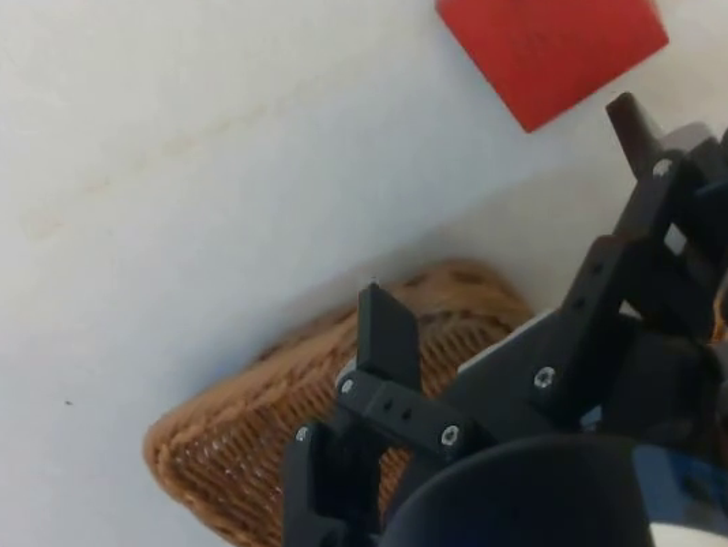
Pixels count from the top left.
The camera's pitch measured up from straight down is 39 degrees.
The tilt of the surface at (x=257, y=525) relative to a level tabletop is 72 degrees.
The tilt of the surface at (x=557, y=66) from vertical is 87 degrees.
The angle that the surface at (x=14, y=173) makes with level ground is 0 degrees.
